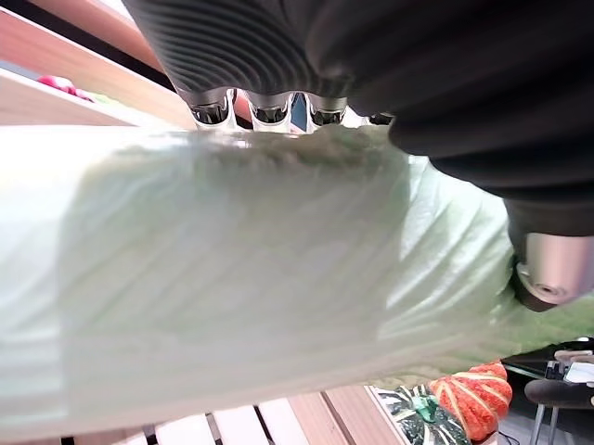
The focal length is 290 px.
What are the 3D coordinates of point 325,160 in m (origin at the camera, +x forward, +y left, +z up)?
(0.100, -0.007, 0.027)

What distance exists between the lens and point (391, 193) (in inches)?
3.97

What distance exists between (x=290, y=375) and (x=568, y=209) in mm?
81

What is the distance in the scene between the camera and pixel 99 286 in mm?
74

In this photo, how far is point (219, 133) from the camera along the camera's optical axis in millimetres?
100

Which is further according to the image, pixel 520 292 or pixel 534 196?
pixel 520 292

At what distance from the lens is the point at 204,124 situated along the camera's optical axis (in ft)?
0.384

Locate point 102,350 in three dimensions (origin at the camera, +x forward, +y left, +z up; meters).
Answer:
(0.068, 0.047, -0.026)

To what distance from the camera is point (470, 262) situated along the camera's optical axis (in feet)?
0.334

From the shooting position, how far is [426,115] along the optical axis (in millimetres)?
62

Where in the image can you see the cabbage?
(261, 279)

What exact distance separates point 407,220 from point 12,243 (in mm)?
111

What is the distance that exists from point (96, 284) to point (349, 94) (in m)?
0.081

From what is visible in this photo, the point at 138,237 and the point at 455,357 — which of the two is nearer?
the point at 138,237

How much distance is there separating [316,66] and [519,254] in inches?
3.54

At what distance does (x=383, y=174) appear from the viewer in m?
0.103

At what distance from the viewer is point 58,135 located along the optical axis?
0.089 m

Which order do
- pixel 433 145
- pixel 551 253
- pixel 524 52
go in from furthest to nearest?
pixel 551 253 → pixel 433 145 → pixel 524 52
